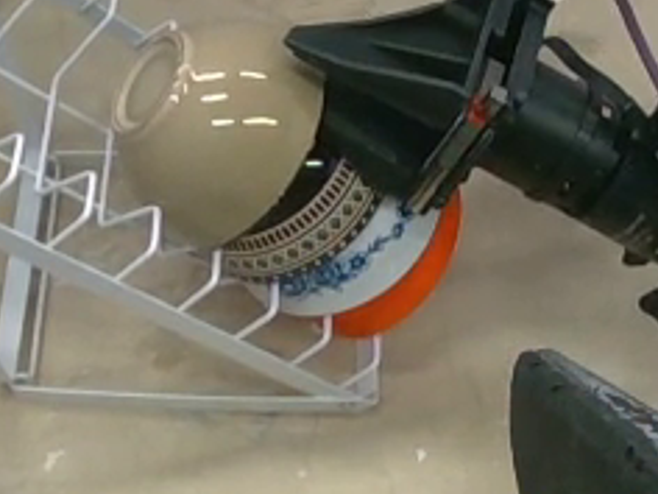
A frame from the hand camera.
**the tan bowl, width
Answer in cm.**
9.1

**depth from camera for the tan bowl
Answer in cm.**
47.4

